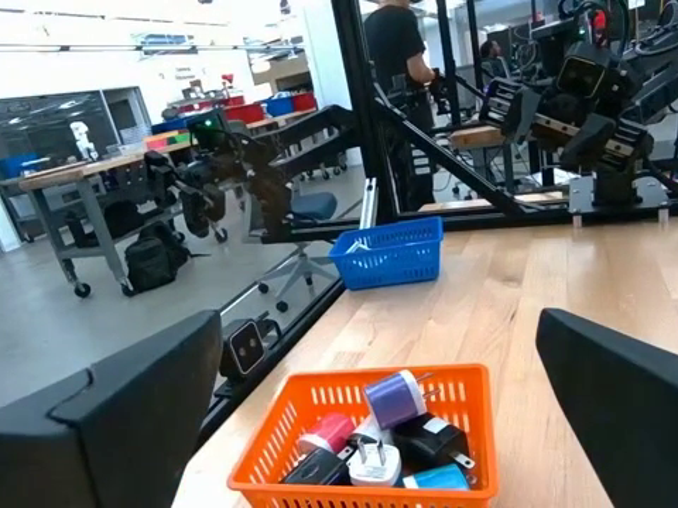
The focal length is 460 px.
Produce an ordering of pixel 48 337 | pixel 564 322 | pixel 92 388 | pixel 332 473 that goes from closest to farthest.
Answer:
1. pixel 92 388
2. pixel 564 322
3. pixel 332 473
4. pixel 48 337

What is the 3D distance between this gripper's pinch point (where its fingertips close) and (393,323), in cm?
41.1

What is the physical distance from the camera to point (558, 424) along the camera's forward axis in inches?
12.62

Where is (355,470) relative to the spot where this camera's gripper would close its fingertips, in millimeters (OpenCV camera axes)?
(-2, 112, 166)

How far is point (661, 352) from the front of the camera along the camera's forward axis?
8.0 centimetres

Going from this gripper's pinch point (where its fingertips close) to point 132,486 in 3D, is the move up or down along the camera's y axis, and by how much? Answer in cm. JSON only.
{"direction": "down", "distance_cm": 1.8}

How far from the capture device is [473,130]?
75.42 inches

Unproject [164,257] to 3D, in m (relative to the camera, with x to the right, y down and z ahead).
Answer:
(-1.335, 0.026, 3.529)

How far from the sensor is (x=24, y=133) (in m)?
4.982

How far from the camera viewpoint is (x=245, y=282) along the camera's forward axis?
3.206 metres

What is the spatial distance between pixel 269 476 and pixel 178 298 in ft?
10.086

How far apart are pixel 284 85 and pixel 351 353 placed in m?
5.361

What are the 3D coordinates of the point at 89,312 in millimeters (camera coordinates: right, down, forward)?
(-1787, 420, 3300)

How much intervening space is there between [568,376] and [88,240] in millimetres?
4040

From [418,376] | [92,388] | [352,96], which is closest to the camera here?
[92,388]

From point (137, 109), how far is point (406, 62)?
13.454ft

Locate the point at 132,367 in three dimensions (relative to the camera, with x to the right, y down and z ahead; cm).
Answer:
(-3.3, 1.8, 7.4)

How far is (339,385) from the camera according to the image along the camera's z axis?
0.343 meters

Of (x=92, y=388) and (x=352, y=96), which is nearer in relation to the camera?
(x=92, y=388)

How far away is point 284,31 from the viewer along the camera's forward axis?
5340 mm

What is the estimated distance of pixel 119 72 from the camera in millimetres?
5097

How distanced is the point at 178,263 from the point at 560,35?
141.11 inches

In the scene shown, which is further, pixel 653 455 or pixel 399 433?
pixel 399 433

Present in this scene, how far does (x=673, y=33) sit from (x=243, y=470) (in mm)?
759

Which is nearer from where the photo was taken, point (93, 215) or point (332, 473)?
point (332, 473)

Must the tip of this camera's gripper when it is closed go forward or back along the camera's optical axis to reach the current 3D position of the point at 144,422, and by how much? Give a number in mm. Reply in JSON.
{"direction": "back", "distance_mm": 35}

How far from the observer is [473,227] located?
75.6 cm
